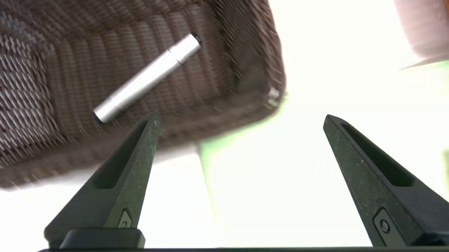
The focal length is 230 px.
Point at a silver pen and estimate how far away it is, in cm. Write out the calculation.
Pixel: (147, 77)
Edge pixels: (97, 118), (199, 37)
Size in pixels = √((199 − 97)² + (118 − 37)²) = 130 px
Actual size ≈ 15.9 cm
Depth = focal length × actual size ÷ size in pixels = 230 × 15.9 ÷ 130 = 28.1 cm
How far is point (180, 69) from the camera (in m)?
0.281
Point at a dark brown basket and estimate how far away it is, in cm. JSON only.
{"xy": [53, 70], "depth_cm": 28.9}
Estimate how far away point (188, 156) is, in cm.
27.7
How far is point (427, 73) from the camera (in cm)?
26.5
